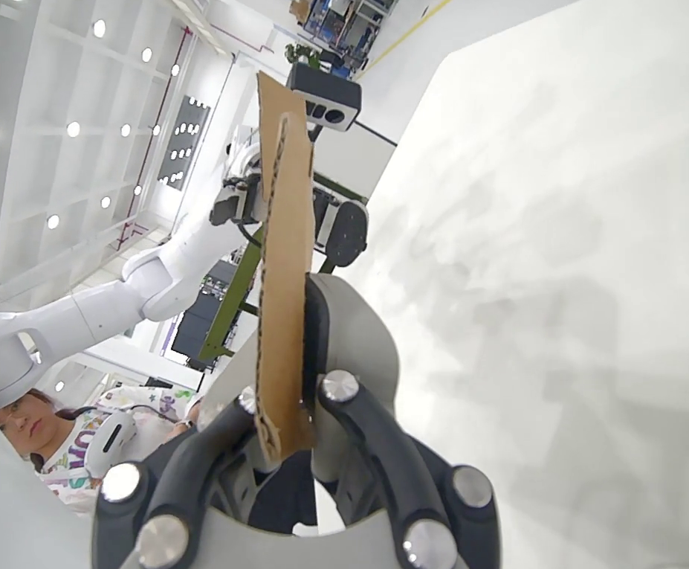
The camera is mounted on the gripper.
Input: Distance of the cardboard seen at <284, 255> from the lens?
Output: It's 3.7 inches away.
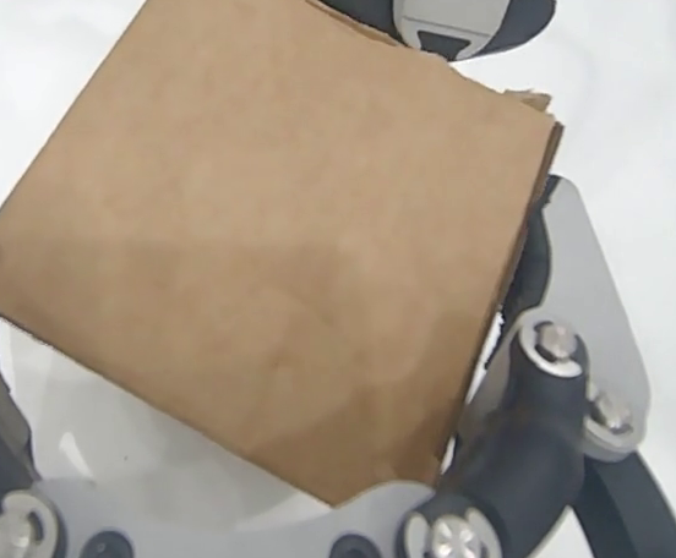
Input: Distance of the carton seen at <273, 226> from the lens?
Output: It's 4.0 inches away.
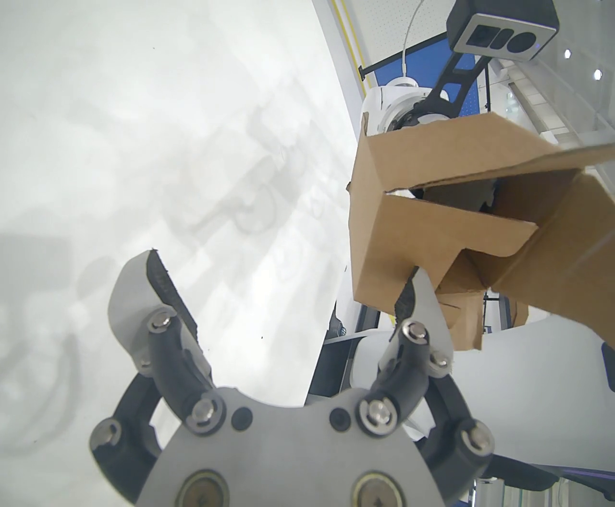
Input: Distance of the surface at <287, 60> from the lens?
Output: It's 14.3 inches away.
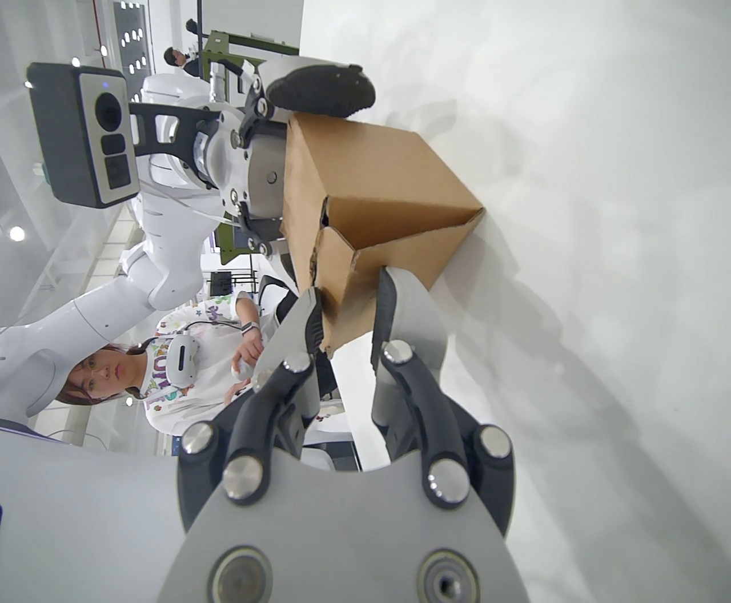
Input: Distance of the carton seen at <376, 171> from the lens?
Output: It's 4.8 inches away.
